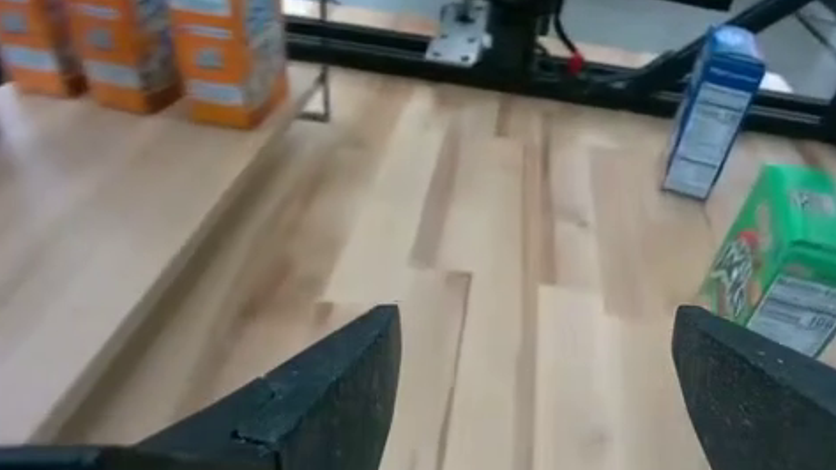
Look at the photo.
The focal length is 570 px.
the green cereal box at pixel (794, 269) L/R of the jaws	Right
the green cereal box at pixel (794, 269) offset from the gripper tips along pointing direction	13.2 cm
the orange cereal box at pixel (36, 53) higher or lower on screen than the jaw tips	Higher
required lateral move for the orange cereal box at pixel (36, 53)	Left
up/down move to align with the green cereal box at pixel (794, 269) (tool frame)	Down: 4.6 cm
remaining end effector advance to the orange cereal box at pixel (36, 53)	29.7 cm
